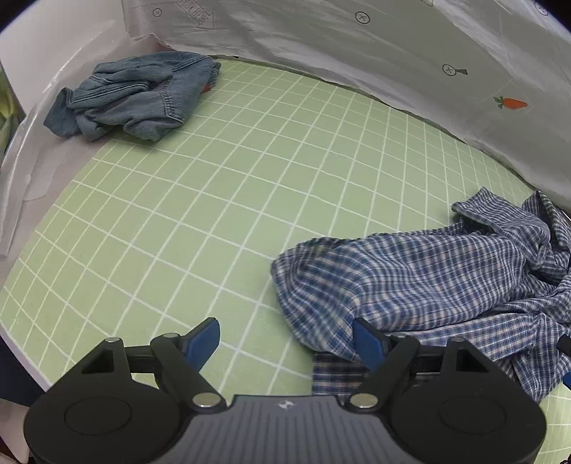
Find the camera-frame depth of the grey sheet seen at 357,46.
39.1 cm
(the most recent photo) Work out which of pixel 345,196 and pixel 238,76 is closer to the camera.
pixel 345,196
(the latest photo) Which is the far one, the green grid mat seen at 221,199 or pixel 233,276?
the green grid mat seen at 221,199
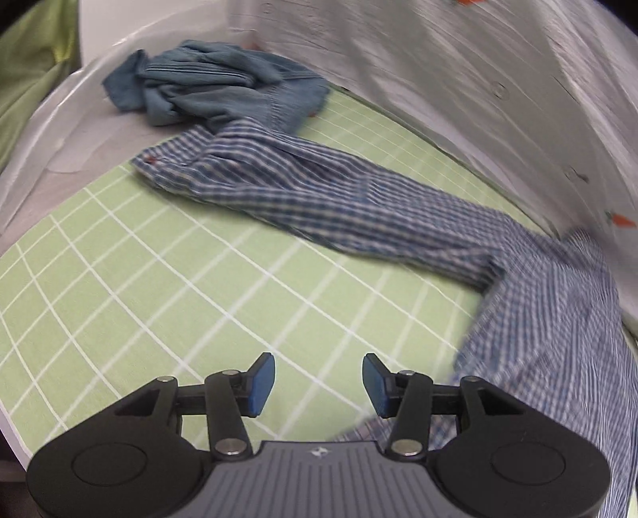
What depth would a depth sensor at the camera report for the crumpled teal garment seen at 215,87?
27.2 cm
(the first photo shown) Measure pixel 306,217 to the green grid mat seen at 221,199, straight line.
9.8 cm
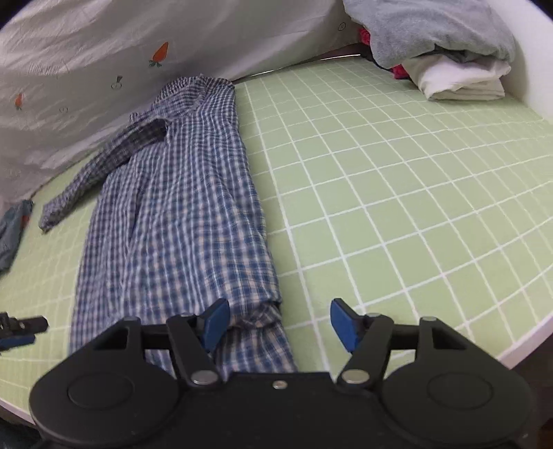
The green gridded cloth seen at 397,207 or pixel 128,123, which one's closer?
the green gridded cloth seen at 397,207
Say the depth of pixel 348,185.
25.7 cm
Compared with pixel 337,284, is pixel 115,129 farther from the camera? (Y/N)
Y
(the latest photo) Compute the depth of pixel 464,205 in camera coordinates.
21.1 cm
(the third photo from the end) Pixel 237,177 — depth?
30.9 cm
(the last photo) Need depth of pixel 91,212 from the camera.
35.5 cm
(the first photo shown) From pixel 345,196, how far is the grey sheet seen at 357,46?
36.1 cm
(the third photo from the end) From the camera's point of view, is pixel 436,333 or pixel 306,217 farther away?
pixel 306,217
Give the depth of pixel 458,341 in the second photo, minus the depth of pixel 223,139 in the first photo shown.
-9.9 cm
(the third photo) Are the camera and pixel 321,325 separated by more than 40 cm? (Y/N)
N
